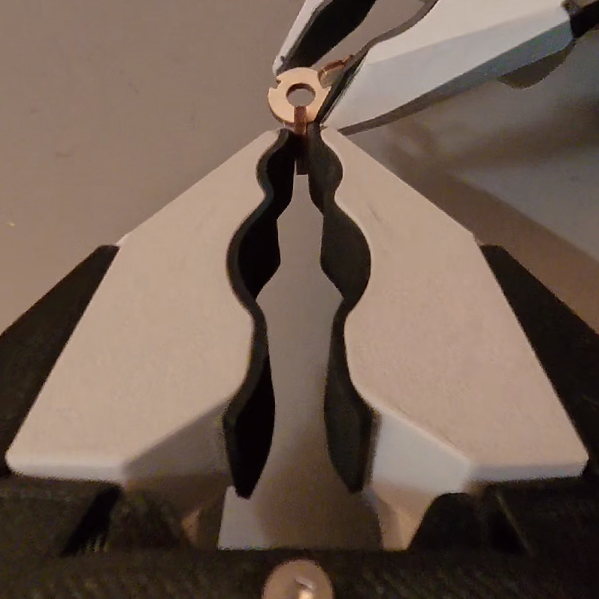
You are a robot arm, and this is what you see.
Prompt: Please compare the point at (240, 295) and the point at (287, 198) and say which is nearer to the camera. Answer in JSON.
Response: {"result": "point at (240, 295)"}

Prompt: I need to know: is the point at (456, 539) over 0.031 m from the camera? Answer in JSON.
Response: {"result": true}

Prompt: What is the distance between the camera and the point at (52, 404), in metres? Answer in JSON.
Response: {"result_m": 0.074}

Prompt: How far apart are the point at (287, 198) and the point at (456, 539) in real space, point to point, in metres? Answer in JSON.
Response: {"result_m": 0.084}

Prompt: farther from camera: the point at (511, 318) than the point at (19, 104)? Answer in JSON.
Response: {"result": false}

